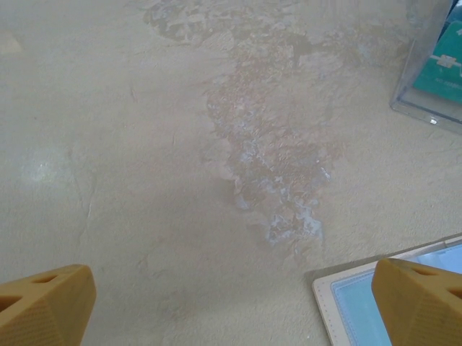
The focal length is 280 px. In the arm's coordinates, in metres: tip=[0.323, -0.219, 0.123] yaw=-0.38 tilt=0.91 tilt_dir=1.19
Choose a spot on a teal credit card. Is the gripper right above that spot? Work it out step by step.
Teal credit card: at (440, 77)
Where the gripper would land: (229, 290)
Gap right in the image ~ 0.176 m
Gap up in the image ~ 0.164 m
Image right, in the arm's axes = (cos(yaw), sin(yaw)) = (cos(-0.38), sin(-0.38)) = (0.929, -0.371)
Image up, in the arm's axes = (-sin(yaw), cos(yaw)) = (0.371, 0.929)
Move = gap right * image right + gap up * image up = 0.176 * (0.929, -0.371) + 0.164 * (0.371, 0.929) = (0.224, 0.087) m
Target = tip + move = (0.323, -0.219) + (0.224, 0.087) = (0.547, -0.132) m
Length of the move = sqrt(0.224**2 + 0.087**2) = 0.240 m
Lined up (within 0.02 m)? 0.240 >= 0.02, so no
